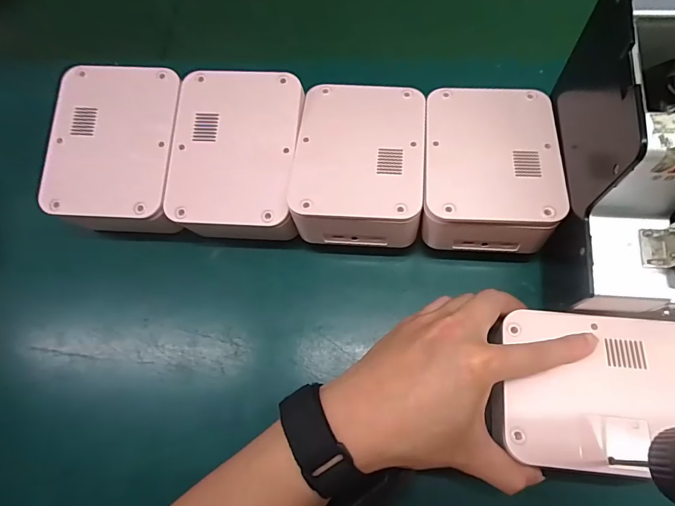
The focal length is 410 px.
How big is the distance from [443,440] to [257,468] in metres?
0.105

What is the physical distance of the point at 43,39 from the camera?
480 mm

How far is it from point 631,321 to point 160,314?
1.164ft

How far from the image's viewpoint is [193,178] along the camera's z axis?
33.4 centimetres

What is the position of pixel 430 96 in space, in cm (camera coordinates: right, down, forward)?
(7.6, -12.5, 33.4)

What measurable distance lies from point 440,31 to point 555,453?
44.4 centimetres

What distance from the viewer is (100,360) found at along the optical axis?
0.347 metres

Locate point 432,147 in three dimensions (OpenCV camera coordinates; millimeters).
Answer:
(72, -78, 309)

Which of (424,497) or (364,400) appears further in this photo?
(424,497)

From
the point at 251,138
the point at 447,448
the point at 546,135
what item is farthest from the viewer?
the point at 251,138

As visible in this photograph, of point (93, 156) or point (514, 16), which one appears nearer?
point (93, 156)

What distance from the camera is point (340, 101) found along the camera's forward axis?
1.125 feet

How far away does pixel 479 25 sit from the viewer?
0.466m

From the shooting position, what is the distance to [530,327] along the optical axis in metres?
0.262

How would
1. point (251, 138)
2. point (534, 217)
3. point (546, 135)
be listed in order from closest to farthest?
point (534, 217) < point (546, 135) < point (251, 138)

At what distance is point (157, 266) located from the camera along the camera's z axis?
36.2 centimetres

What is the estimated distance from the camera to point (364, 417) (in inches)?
8.59

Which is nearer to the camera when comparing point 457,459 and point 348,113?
point 457,459

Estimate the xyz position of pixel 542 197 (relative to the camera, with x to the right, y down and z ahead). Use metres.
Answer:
(0.142, -0.038, 0.274)

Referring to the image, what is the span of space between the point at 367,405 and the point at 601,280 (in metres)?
0.159

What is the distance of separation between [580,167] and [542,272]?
0.269 feet

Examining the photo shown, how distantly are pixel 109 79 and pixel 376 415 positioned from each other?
13.25 inches

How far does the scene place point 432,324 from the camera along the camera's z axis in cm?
24.1
